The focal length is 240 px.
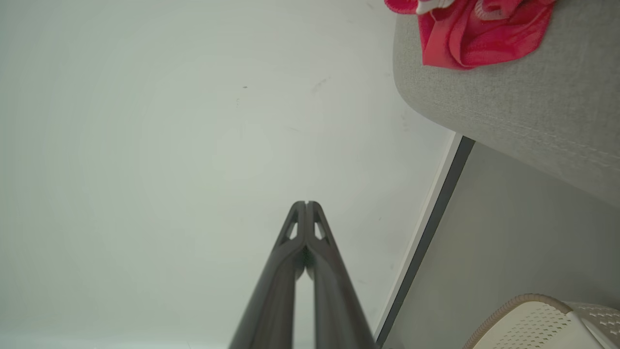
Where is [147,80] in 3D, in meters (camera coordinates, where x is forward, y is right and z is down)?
(0.503, -0.350, -0.249)

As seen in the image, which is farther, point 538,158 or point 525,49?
point 538,158

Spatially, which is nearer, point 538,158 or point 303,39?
point 538,158

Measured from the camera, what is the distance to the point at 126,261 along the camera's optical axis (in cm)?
73.2

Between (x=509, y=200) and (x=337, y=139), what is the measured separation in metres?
0.418

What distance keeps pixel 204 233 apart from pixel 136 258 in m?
0.245

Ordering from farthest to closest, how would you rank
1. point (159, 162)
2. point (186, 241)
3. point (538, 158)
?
point (186, 241)
point (159, 162)
point (538, 158)

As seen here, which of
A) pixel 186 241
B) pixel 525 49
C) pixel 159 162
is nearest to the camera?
pixel 525 49

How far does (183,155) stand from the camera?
1.937 feet

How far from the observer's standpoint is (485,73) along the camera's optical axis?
0.633ft

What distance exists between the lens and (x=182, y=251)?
735mm

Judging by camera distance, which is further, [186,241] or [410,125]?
[186,241]

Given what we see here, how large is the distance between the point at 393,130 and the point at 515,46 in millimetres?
449

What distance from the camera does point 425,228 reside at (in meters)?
0.732

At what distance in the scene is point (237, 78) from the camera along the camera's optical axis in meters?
0.515

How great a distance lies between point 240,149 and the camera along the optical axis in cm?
59.2

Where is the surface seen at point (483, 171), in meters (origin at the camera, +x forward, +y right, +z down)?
(0.592, 0.453, -0.059)

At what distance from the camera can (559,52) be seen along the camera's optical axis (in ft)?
0.429

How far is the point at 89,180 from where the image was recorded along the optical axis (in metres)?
0.595

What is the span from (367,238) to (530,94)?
0.631 metres

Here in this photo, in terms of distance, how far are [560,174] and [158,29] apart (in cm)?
65.7

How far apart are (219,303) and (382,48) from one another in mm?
938

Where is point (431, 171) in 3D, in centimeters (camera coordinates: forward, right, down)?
(65.2, 34.7, -6.3)
